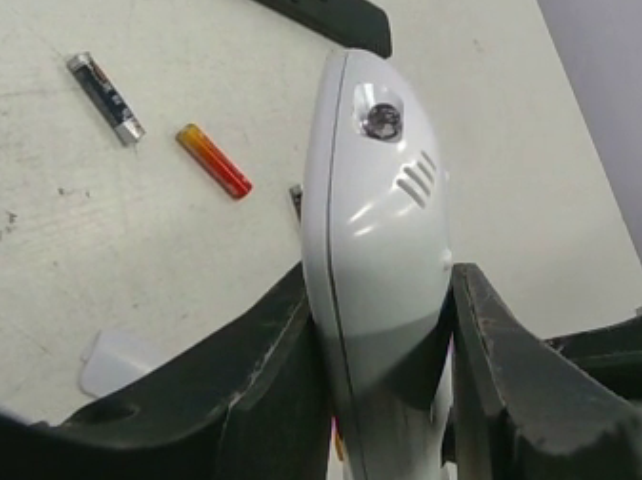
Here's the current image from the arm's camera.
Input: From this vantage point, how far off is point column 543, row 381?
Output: 8.5 centimeters
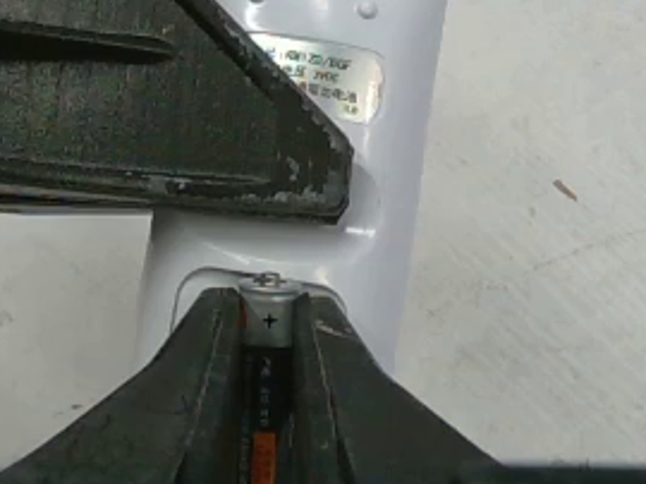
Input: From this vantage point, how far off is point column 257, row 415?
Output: 14.5 centimeters
